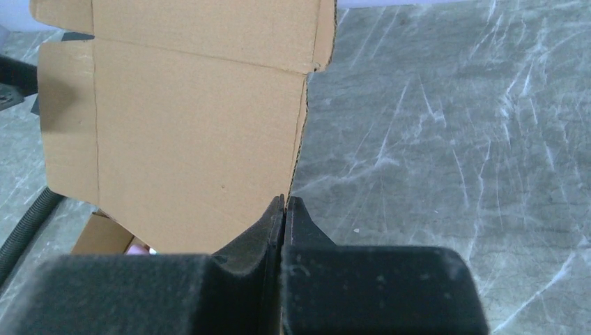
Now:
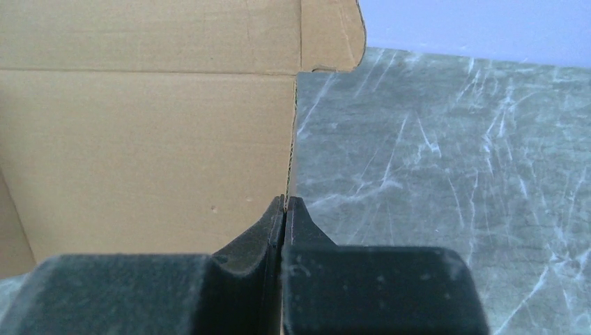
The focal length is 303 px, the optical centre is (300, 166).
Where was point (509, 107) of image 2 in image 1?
[539, 56]
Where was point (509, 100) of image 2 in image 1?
[540, 47]
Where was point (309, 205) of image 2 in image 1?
[301, 189]
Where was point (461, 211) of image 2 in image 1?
[466, 188]
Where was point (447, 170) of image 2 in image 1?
[452, 142]
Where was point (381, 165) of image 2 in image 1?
[376, 141]
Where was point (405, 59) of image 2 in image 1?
[410, 15]
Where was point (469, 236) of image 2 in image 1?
[474, 218]
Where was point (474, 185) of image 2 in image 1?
[485, 158]
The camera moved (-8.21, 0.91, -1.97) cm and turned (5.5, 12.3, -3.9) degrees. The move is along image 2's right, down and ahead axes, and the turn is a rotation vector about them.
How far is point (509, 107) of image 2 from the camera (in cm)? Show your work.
Same point in image 1: (539, 56)
Lens distortion: small
With the camera's turn undone = (539, 56) rotated by (-5.5, -12.3, 3.9) degrees = (448, 111)
Disparity in x = 448 − 509 = -61 px
Pixels from centre = 448 − 300 = 148 px
Depth = (focal length × move right − pixels from centre × move ahead) ÷ disparity = (303 × (-8.21) − 148 × (-1.97)) ÷ (-61) = (-2487.63 − (-291.56)) ÷ (-61) = -2196.07 ÷ (-61) = 36.0 cm
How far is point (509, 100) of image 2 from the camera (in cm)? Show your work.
Same point in image 1: (540, 47)
Lens distortion: small
With the camera's turn undone = (540, 47) rotated by (-5.5, -12.3, 3.9) degrees = (449, 104)
Disparity in x = 449 − 509 = -60 px
Pixels from centre = 449 − 300 = 149 px
Depth = (focal length × move right − pixels from centre × move ahead) ÷ disparity = (303 × (-8.21) − 149 × (-1.97)) ÷ (-60) = (-2487.63 − (-293.53)) ÷ (-60) = -2194.1 ÷ (-60) = 36.6 cm
